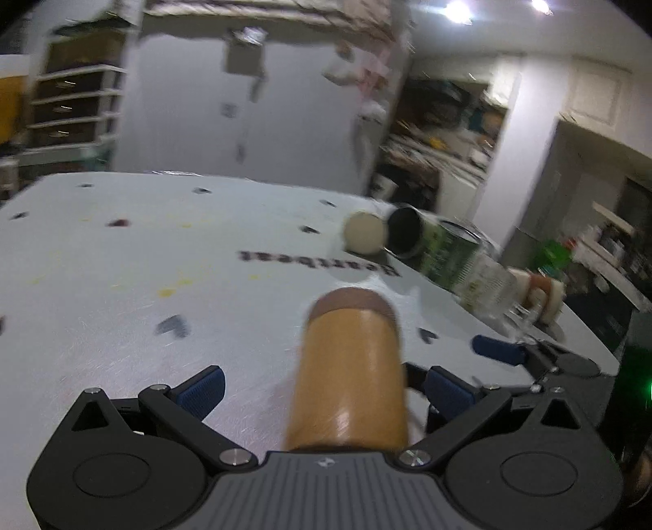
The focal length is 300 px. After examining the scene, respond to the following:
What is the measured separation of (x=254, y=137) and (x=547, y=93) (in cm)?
178.0

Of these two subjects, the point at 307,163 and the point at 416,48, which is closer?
the point at 307,163

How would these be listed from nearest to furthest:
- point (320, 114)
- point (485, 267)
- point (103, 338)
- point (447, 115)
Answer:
point (103, 338) → point (485, 267) → point (320, 114) → point (447, 115)

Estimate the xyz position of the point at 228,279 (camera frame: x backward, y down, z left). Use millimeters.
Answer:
(-302, -19, 99)

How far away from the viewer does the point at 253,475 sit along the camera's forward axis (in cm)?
5.3

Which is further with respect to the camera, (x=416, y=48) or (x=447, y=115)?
(x=447, y=115)

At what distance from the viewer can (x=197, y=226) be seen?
1.248 feet

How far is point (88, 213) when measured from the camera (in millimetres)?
336

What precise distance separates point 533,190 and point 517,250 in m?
1.448

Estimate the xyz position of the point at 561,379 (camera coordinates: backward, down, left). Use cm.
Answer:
(-15.5, 5.6, -16.0)

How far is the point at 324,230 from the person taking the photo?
0.471m

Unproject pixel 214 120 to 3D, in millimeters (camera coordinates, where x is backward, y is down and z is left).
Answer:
(-970, -678, 425)

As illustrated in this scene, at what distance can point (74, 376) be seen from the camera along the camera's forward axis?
0.155 m

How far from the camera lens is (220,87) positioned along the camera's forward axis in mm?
896

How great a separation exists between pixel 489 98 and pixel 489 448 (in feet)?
8.358

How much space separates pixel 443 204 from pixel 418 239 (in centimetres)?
212.1

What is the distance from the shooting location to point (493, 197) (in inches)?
69.50

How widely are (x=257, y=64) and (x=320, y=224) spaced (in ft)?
2.886

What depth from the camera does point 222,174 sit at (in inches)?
43.61

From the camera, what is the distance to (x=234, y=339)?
0.236 metres

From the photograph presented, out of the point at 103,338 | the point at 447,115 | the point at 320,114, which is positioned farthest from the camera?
the point at 447,115

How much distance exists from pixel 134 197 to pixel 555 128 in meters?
2.033
